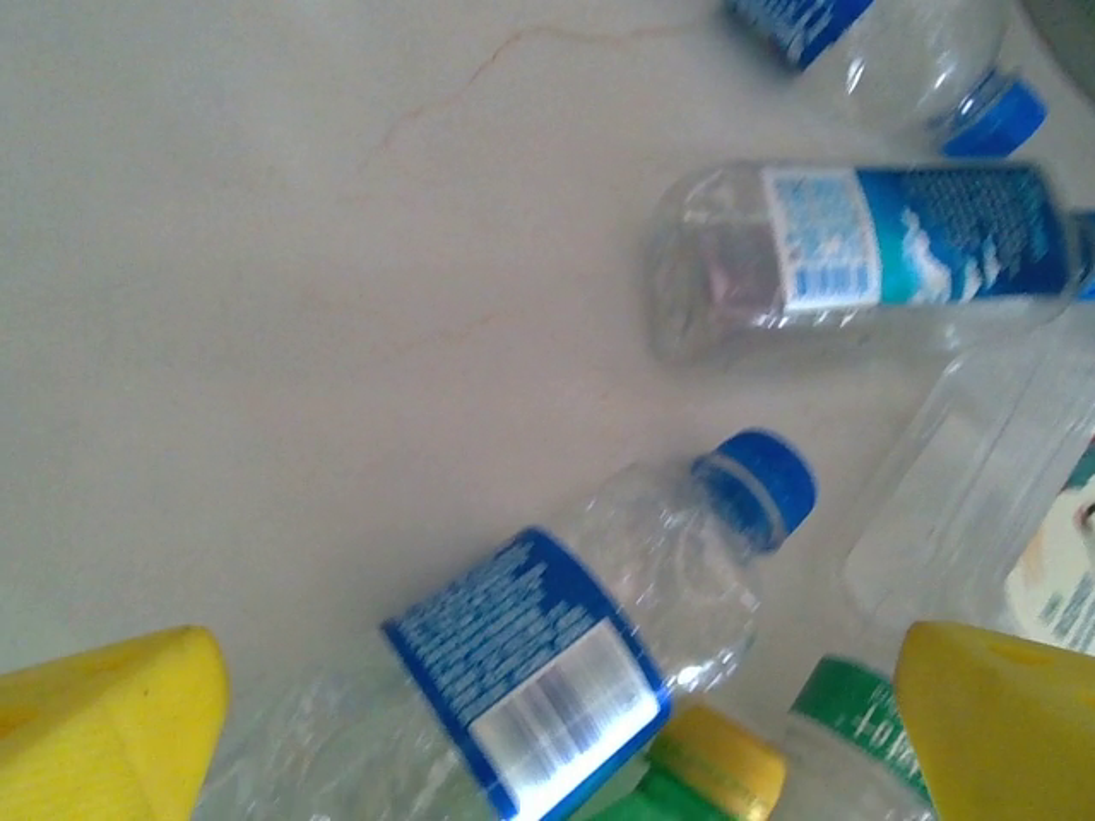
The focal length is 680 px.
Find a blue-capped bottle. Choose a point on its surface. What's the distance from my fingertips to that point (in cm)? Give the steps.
Where the fingertips would meet: at (559, 659), depth ~ 9.4 cm
Blue-capped bottle: at (491, 702), depth ~ 12.5 cm
Forward = object depth - fingertip depth = 12.5 - 9.4 = 3.1 cm
Right of the fingertips ~ -1.2 cm
Down from the fingertips ~ 1.9 cm
Total distance = sqrt(forward**2 + right**2 + down**2) = sqrt(3.1**2 + (-1.2)**2 + 1.9**2) = 3.8 cm
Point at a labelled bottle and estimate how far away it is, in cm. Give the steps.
Position in the image: (936, 257)
Edge pixels: (867, 169), (873, 338)
Size in pixels = sqrt((873 - 867)**2 + (338 - 169)**2) = 169 px
Actual size ~ 4.7 cm
Depth = focal length * actual size / size in pixels = 680 * 4.7 / 169 = 18.9 cm
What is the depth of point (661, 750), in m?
0.150
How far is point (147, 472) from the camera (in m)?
0.171
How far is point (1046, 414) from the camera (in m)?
0.173
